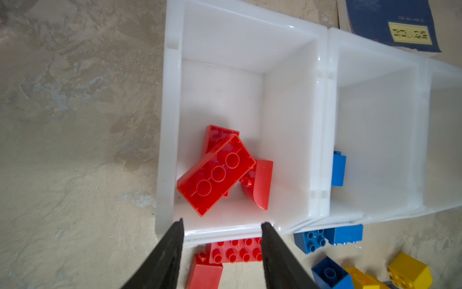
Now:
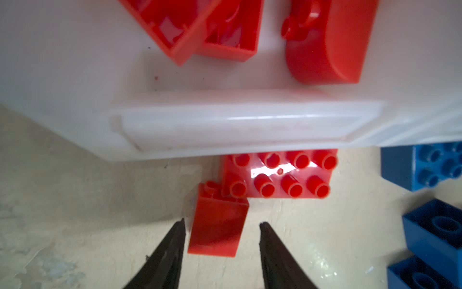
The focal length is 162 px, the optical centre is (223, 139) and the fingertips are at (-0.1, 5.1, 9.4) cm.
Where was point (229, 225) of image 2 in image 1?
[212, 281]
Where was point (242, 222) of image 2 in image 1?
[219, 279]
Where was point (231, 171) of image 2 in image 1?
[214, 248]
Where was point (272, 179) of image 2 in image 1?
[235, 251]
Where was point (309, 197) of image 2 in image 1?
[254, 260]
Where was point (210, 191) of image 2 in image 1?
[201, 259]
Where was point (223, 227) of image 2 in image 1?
[208, 282]
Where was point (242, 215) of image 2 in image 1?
[219, 274]
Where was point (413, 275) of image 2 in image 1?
out of view
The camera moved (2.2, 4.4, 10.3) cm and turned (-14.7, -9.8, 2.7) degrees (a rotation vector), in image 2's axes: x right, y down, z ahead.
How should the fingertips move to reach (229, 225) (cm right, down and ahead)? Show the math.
Match in image 1: (212, 281)
Lens distortion: small
Without the rotation = (212, 281) rotated by (14.7, 9.8, -2.7) degrees = (244, 220)
Parallax in x = 244 - 229 = 15 px
Pixels from centre = 244 - 223 = 21 px
Depth = (focal length · move right - pixels from centre · move ahead) / parallax = (162 · 2.2 - 21 · 10.3) / 15 = (356.4 - 216.3) / 15 = 140.1 / 15 = 9.3 cm
Right of the camera ≈ 0.4 cm
Down from the camera ≈ 4.6 cm
Offset = (right, down, depth) - fingertips = (0.4, 4.6, 9.3) - (-0.1, 5.1, 9.4) = (0.5, -0.5, -0.1) cm
Would the fingertips close on that exact spot? yes
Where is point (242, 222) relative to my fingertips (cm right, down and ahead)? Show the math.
Match in image 1: (219, 279)
Lens distortion: small
Without the rotation = (219, 279) rotated by (14.7, 9.8, -2.7) degrees = (250, 219)
Parallax in x = 250 - 242 = 8 px, too small to triangulate
Estimated depth ≈ 10.1 cm
Right of the camera ≈ 1.2 cm
Down from the camera ≈ 4.8 cm
Offset = (right, down, depth) - fingertips = (1.2, 4.8, 10.1) - (-0.1, 5.1, 9.4) = (1.3, -0.3, 0.7) cm
Would the fingertips close on that exact spot? maybe
